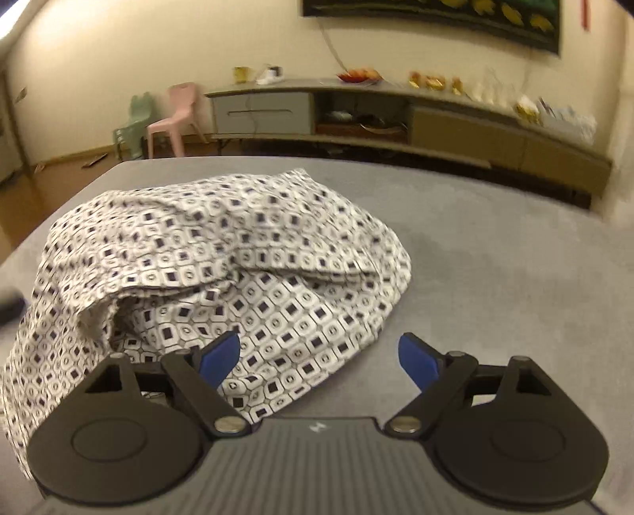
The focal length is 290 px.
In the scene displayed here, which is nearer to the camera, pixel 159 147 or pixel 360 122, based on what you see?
pixel 360 122

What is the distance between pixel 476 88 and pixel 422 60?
35.2 centimetres

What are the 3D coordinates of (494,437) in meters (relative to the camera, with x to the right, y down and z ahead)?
(0.038, 0.035, 0.050)

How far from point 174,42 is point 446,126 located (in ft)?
6.536

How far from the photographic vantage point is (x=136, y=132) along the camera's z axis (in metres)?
1.831

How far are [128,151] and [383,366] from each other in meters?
2.797

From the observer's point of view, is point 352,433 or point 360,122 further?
point 360,122

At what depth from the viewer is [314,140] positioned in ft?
5.009

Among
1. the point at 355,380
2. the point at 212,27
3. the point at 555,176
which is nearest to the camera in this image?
the point at 355,380

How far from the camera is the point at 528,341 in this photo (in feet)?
0.689

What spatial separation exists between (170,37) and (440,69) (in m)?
1.915

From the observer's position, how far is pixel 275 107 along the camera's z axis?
57.25 inches

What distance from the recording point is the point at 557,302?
0.781 feet

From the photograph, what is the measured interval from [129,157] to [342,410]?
270.1cm

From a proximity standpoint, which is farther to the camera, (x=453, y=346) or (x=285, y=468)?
(x=453, y=346)

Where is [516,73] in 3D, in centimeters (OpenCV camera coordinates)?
(114.0, -115.8, 113.4)

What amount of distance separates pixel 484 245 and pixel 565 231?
0.591 ft

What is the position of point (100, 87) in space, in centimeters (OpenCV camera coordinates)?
(-205.6, -177.5, 184.9)

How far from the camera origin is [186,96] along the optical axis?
1.791 metres

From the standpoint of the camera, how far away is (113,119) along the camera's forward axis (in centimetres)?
208.5

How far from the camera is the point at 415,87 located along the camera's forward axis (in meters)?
1.387

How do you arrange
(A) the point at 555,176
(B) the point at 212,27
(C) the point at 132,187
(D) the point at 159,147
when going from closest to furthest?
(C) the point at 132,187, (A) the point at 555,176, (B) the point at 212,27, (D) the point at 159,147

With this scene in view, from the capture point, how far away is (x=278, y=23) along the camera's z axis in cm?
136.2
